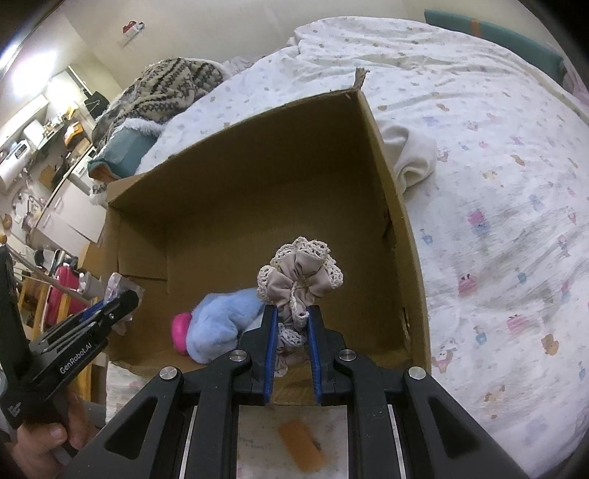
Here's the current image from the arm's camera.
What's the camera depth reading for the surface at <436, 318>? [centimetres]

Estimated at 16.9 cm.

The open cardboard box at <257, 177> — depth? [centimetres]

It's 21.2 cm away.

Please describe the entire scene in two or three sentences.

An open cardboard box sits on a white sheet printed with small colourful figures, and it contains a light blue and pink soft item and a beige lace-trimmed fabric piece. The black jaws of a gripper extend from the bottom of the view, and a hand is visible at the lower left. A knitted textile lies behind the box, and a cluttered room with white furniture appears in the background on the left.

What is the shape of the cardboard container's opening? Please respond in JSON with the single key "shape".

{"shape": "rectangular"}

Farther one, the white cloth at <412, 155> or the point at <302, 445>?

It would be the white cloth.

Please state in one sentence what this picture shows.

The picture shows a black gripper with blue-edged jaws in front of an open cardboard box that holds a few soft items and rests on a patterned white sheet.

